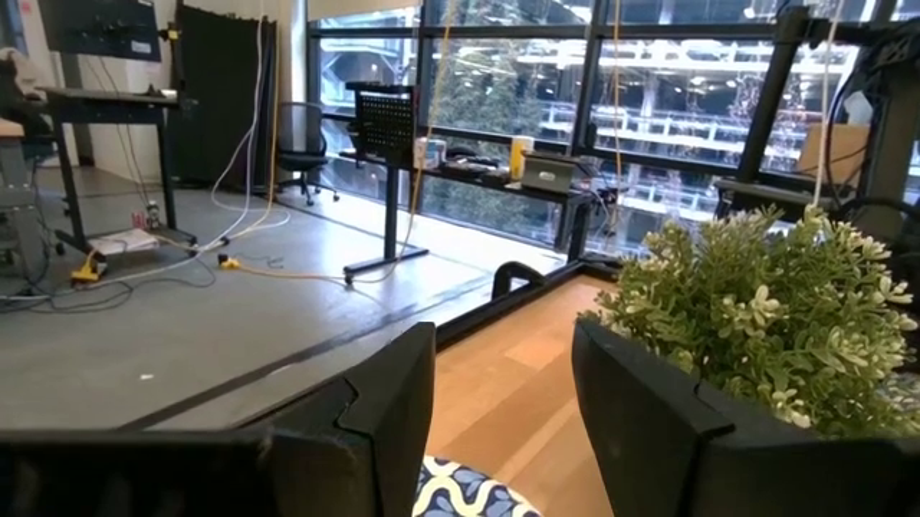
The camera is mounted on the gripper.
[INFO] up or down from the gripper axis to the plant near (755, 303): down
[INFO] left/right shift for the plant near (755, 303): right: 5.3 inches
